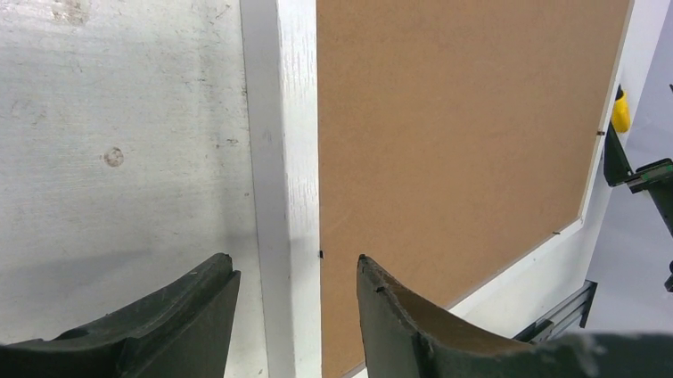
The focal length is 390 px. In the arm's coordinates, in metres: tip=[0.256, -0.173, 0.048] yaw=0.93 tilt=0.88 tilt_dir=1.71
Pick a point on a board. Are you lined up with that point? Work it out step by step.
Board: at (448, 134)
Spot straight below the gripper: (238, 234)
Gap right in the image ≈ 0.132 m
Gap up in the image ≈ 0.040 m
Image right, in the arm's axes = (cos(yaw), sin(yaw)) = (cos(0.93), sin(0.93)) = (0.598, 0.802)
Image up, in the arm's axes = (-sin(yaw), cos(yaw)) = (-0.802, 0.598)
Move = gap right * image right + gap up * image up = 0.132 * (0.598, 0.802) + 0.040 * (-0.802, 0.598) = (0.047, 0.130) m
Target = tip + move = (0.256, -0.173) + (0.047, 0.130) = (0.303, -0.043) m
Length of the move = sqrt(0.047^2 + 0.130^2) = 0.138 m
Lined up (within 0.02 m)? 0.138 >= 0.02, so no
